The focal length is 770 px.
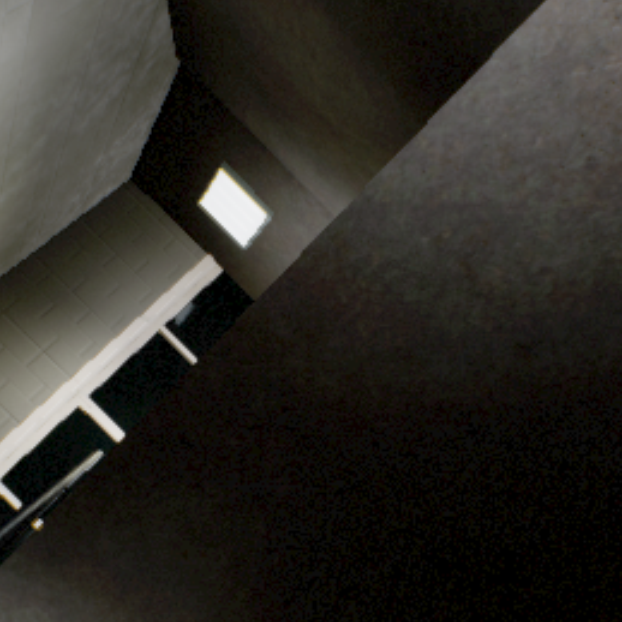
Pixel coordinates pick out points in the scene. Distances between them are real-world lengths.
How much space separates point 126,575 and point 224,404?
2.72 ft

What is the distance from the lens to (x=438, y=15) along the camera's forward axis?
92.5 inches

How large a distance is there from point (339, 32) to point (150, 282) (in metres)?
3.49

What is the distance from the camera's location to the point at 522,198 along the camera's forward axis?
1.88 metres

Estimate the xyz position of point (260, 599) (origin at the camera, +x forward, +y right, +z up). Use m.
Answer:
(2.47, -0.17, -0.96)

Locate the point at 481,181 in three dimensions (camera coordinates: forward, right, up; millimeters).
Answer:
(1895, 395, 298)

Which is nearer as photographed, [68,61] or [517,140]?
[517,140]

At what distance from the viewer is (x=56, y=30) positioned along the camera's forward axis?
3.50 metres

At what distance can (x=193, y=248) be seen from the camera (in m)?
6.35

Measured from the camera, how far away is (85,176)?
5.36m

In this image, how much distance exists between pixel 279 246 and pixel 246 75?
1754 millimetres

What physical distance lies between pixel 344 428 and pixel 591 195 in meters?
0.88

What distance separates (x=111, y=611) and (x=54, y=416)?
2.99 meters

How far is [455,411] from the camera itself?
2.09m

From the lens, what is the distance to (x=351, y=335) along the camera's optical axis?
210cm

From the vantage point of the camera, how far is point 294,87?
3.79 m

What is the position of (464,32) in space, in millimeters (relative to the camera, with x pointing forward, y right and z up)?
(2312, 425, 779)

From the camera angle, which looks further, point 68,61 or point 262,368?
point 68,61

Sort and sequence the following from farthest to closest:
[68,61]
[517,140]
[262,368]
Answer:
[68,61], [262,368], [517,140]

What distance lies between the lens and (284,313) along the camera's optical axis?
213cm

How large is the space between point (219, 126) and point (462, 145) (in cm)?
375

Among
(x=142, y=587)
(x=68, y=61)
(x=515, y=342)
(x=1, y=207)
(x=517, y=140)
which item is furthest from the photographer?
(x=1, y=207)

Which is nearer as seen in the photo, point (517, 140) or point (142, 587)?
point (517, 140)
